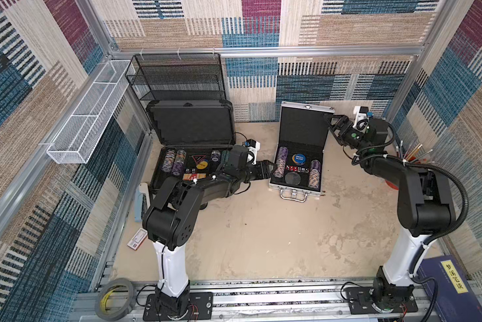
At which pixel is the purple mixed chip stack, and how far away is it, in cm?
(177, 167), 102.1 cm
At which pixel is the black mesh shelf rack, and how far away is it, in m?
(163, 76), 1.055 m
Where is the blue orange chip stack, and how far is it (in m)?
(166, 166), 1.022 m
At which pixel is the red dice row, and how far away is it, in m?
(288, 167), 1.041 m
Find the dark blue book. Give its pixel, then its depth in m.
(458, 303), 0.741 m
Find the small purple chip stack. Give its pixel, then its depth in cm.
(215, 156), 105.8 cm
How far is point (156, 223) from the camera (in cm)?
52.1
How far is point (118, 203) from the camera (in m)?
1.011
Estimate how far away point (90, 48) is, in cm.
86.3
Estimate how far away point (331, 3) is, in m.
0.844
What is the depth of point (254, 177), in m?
0.869
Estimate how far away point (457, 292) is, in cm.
75.6
